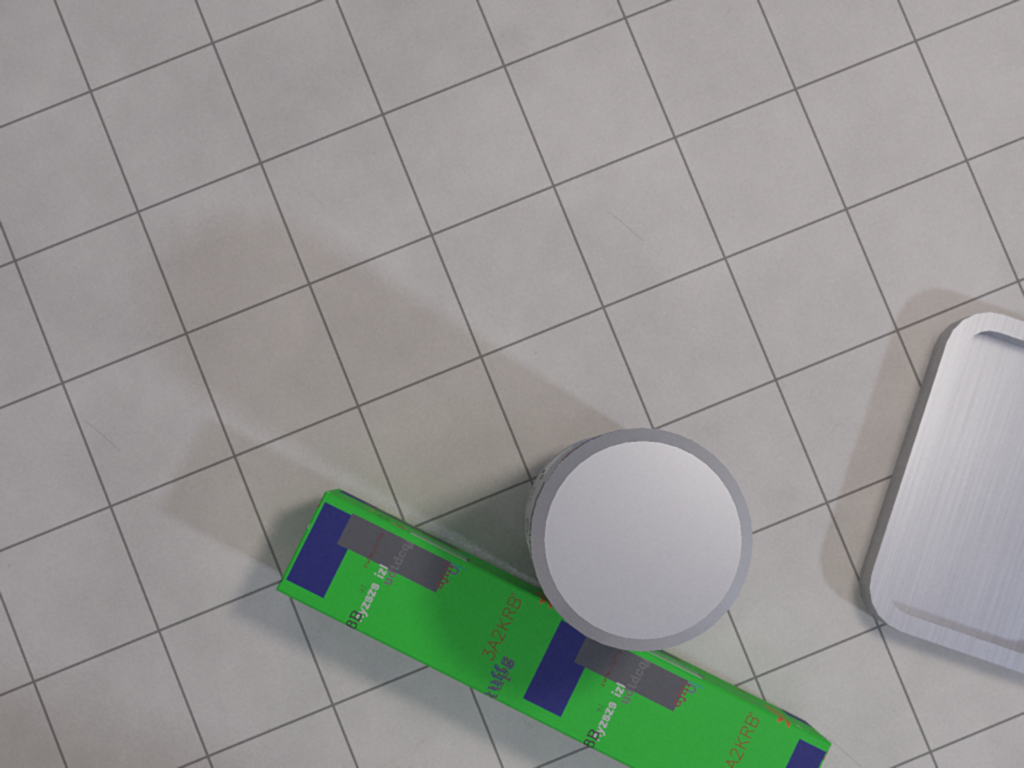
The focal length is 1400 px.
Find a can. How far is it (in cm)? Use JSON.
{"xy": [639, 538], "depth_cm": 41.1}
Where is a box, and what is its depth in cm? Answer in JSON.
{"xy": [531, 648], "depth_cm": 48.6}
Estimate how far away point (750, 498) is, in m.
0.53
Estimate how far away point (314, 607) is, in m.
0.49
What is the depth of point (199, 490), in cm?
53.2
